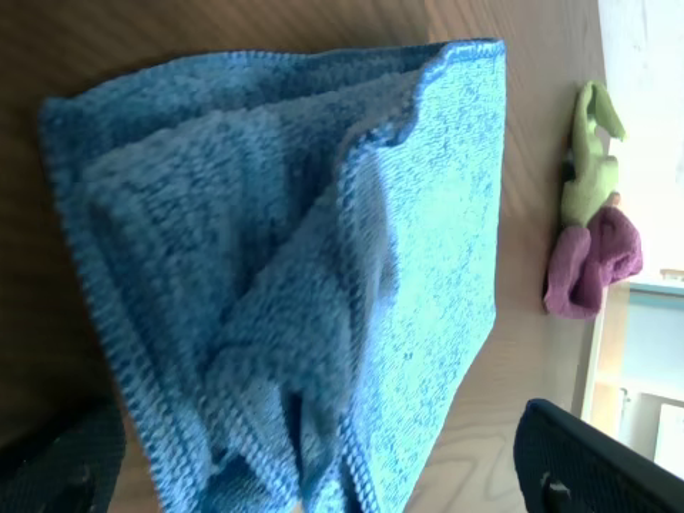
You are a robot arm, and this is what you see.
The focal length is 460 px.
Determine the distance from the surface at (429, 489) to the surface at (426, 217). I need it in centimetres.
approx. 20.7 cm
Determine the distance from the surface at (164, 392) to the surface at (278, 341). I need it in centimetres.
approx. 2.5 cm
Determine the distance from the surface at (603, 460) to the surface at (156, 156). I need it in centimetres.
approx. 8.5 cm
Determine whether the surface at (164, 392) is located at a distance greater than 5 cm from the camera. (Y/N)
Y
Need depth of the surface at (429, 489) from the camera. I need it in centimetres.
approx. 27.3 cm
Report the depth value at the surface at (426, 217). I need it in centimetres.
approx. 13.0 cm
